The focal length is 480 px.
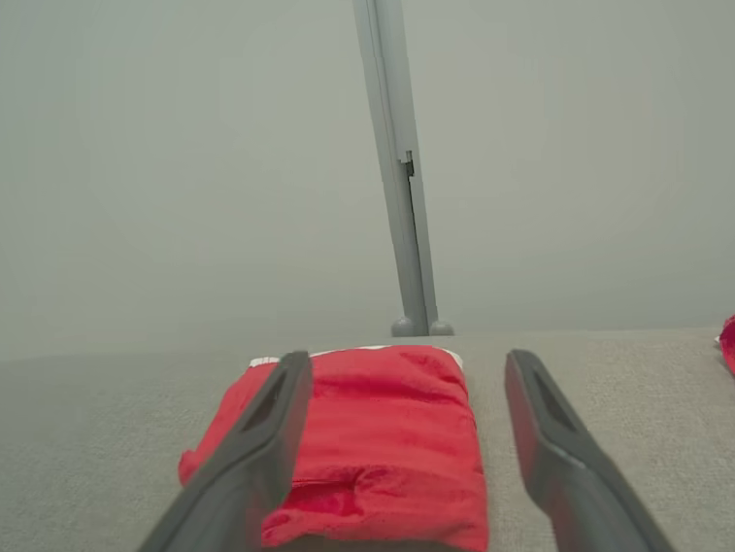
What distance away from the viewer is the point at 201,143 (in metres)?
0.78

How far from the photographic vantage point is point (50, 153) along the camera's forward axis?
2.787 feet

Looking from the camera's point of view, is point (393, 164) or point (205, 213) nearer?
point (393, 164)

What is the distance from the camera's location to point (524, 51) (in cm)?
60.2

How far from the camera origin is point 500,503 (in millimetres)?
232

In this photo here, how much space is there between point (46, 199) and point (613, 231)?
0.94 m

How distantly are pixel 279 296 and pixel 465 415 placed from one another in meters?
0.61

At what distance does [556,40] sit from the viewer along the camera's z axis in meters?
0.59

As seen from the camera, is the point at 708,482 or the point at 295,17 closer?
the point at 708,482

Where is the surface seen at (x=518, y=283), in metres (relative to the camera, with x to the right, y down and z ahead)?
(0.227, 0.011, 0.706)

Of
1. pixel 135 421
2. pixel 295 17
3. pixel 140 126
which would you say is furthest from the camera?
pixel 140 126

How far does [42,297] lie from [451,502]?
3.381ft

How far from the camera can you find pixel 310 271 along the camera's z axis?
811 mm

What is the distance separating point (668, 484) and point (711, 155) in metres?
0.52

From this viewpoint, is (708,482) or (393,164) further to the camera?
(393,164)

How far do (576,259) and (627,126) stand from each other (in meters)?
0.18

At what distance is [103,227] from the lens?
0.88 m

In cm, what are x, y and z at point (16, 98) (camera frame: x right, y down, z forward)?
(-57.0, -28.6, 82.7)

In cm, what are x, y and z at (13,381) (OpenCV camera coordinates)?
(-38.2, 11.4, 52.4)

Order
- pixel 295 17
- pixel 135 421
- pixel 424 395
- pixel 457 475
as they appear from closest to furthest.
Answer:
pixel 457 475 → pixel 424 395 → pixel 135 421 → pixel 295 17

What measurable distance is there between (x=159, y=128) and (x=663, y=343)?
0.75m

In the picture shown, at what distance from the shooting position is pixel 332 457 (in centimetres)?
22.8

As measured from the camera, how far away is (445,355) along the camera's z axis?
32.5 cm
